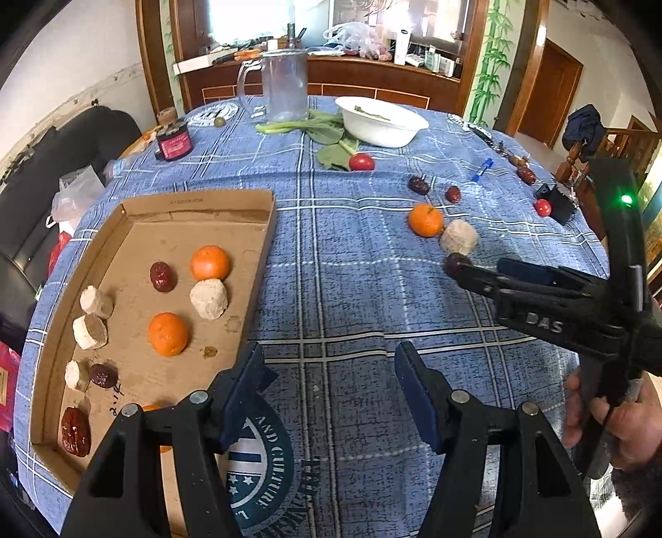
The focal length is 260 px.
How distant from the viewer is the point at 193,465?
0.044 metres

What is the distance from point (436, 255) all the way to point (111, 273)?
344 mm

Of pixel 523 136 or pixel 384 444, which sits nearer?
pixel 384 444

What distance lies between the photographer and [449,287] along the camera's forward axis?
0.699ft

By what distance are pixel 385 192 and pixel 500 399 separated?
24.6 cm

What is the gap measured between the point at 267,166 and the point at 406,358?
27.4 centimetres

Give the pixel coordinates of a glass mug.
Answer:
(286, 84)

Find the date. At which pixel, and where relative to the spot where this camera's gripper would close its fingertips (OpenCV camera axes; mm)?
(453, 262), offset (112, -49, 82)

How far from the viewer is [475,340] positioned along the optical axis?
18.3cm

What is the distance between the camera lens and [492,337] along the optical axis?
185 millimetres

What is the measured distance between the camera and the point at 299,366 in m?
0.169

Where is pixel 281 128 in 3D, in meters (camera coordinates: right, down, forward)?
(-0.081, -0.253, 0.369)

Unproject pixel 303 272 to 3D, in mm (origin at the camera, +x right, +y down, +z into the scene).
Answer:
(-22, -6, 214)

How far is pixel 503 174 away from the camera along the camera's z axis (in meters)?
0.349

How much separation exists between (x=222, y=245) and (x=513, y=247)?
1.071 feet

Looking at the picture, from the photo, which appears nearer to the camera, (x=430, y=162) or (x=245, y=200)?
(x=245, y=200)

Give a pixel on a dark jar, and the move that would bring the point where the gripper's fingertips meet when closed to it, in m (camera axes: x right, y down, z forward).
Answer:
(173, 142), offset (-0.250, -0.253, 0.179)

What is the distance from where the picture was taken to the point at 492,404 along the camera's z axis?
0.151 m

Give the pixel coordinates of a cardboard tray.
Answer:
[257, 257]

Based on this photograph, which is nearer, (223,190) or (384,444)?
(384,444)

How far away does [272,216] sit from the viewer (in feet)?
0.682
